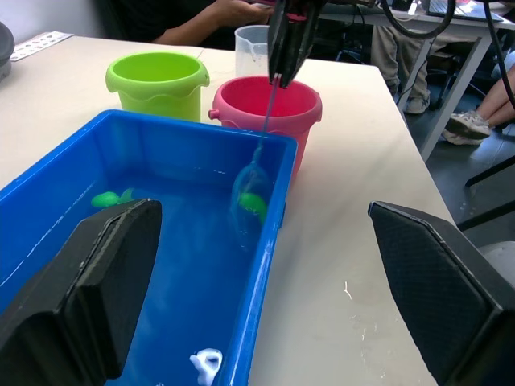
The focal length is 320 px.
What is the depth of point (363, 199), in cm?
35.6
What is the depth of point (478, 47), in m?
0.907
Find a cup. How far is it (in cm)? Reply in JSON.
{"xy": [158, 84], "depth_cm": 34.0}
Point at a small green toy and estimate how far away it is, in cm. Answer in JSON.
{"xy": [106, 200], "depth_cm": 28.5}
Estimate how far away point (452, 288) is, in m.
0.063
